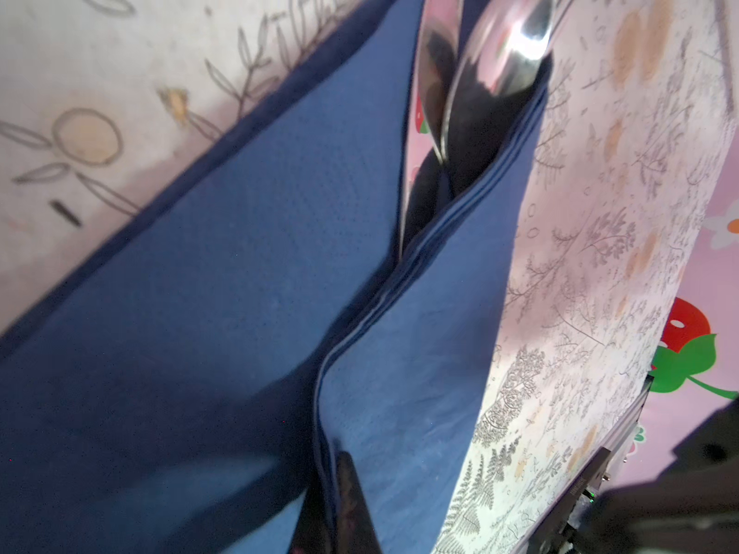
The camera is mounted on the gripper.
Point [532, 503] and point [339, 103]: which is further from the camera?
Point [532, 503].
For point [663, 439] and point [689, 64], how much farther from the camera is the first?
33.4 cm.
Which one is deeper in the image, point [358, 511] or point [493, 93]?
Point [493, 93].
how far between point [339, 103] and point [216, 263]
4.2 cm.
